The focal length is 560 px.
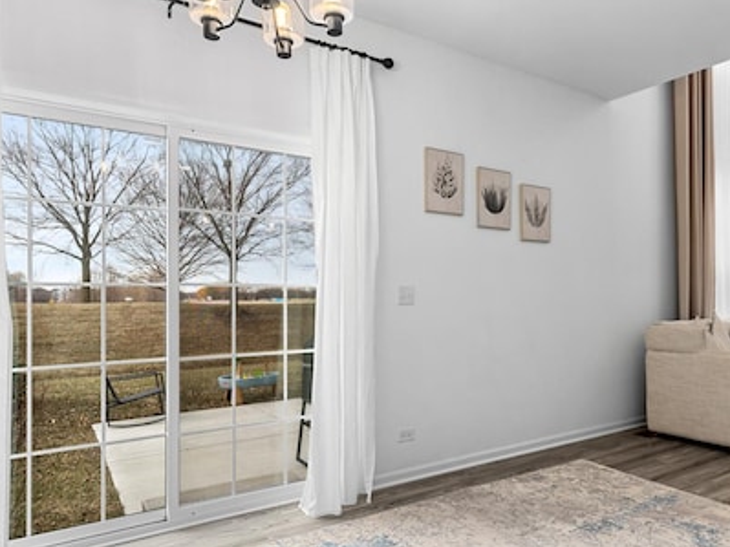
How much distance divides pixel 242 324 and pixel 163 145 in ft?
3.31

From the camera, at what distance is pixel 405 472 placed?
11.5 feet

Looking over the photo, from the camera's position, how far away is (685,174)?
494 cm

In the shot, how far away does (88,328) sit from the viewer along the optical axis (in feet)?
9.17

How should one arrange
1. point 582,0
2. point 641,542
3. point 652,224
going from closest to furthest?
1. point 641,542
2. point 582,0
3. point 652,224

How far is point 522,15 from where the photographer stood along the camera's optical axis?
331 cm

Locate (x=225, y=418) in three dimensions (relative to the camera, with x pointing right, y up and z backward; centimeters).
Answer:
(-74, -79, -312)

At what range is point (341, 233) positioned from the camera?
10.4 ft

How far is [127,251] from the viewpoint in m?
2.89

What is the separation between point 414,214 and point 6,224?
2122 millimetres

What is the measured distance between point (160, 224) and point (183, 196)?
0.19m

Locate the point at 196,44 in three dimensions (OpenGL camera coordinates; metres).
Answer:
(-0.85, 1.17, -3.00)

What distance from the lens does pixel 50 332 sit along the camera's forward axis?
272cm

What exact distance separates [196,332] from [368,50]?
1.94 meters

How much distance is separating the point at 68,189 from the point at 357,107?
1.54 m

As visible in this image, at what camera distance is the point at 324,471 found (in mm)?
3034

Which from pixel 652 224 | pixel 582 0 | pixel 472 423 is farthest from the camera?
pixel 652 224

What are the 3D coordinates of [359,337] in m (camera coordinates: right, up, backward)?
(-0.02, -0.37, -3.20)

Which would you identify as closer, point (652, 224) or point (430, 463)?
point (430, 463)

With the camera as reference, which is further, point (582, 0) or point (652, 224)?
point (652, 224)

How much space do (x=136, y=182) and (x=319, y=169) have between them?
0.92 metres

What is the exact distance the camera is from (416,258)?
11.8 feet

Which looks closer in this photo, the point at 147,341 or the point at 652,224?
the point at 147,341
